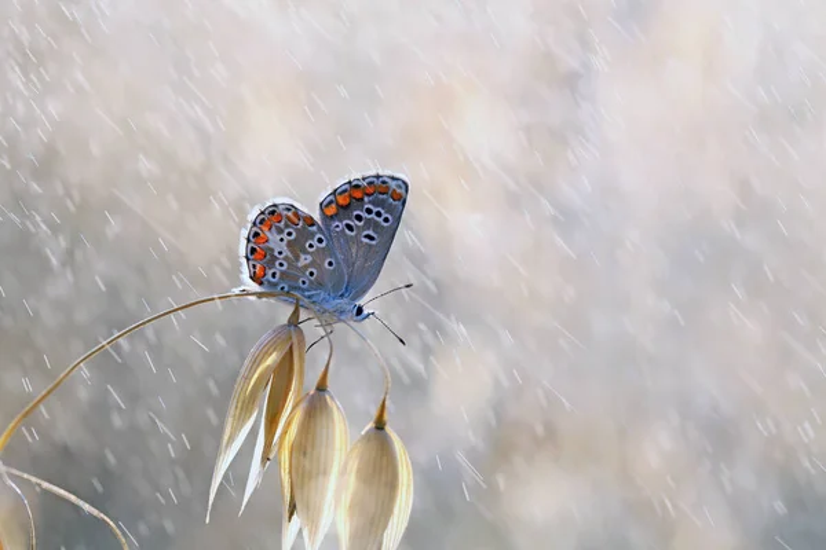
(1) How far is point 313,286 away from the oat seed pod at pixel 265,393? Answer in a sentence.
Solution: The vector from point 313,286 to the oat seed pod at pixel 265,393 has a length of 1.3 centimetres.
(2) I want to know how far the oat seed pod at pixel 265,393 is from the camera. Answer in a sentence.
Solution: Looking through the camera, the oat seed pod at pixel 265,393 is about 13.8 centimetres away.
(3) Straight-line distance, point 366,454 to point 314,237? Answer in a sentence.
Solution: From point 366,454 to point 314,237 it is 2.3 centimetres.
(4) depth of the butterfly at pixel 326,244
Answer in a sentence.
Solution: Looking through the camera, the butterfly at pixel 326,244 is about 14.3 centimetres away.
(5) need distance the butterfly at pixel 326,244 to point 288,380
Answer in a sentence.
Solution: The butterfly at pixel 326,244 and point 288,380 sit about 1.5 centimetres from each other.
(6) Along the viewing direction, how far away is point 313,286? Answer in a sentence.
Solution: The distance between the lens and point 313,286 is 14.4 centimetres.
